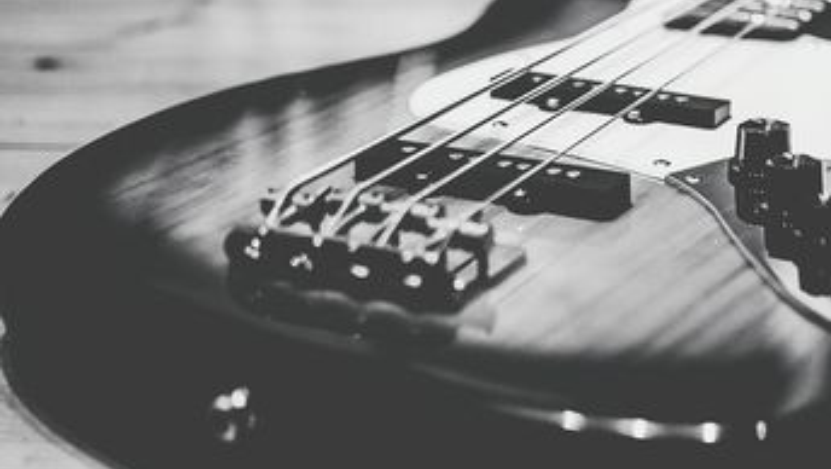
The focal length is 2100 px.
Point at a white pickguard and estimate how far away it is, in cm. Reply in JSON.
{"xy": [764, 85], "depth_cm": 73.2}
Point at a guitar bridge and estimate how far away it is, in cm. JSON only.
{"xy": [365, 259], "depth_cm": 57.0}
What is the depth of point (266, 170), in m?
0.644
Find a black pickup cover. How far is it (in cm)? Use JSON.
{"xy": [498, 172], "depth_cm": 63.6}
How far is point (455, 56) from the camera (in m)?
0.753
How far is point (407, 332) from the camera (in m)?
0.556
